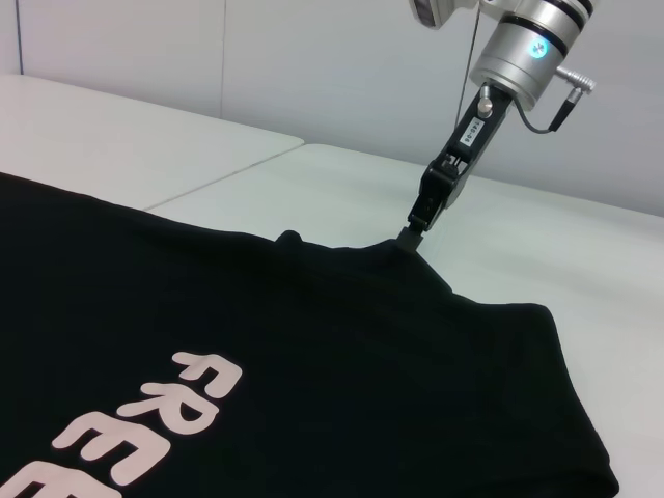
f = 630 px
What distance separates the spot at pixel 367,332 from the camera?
Close to 0.430 m.
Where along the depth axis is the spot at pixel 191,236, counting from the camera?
I'd say 0.526 m.
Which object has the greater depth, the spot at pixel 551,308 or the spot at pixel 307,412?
The more distant is the spot at pixel 551,308.
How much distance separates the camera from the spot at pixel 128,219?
It's roughly 0.555 m from the lens.
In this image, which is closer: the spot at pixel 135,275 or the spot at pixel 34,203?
The spot at pixel 135,275 sits closer.
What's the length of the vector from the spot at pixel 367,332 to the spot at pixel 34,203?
I'd say 0.338 m.
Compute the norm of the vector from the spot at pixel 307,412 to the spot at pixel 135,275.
Around 0.191 m, point to point.
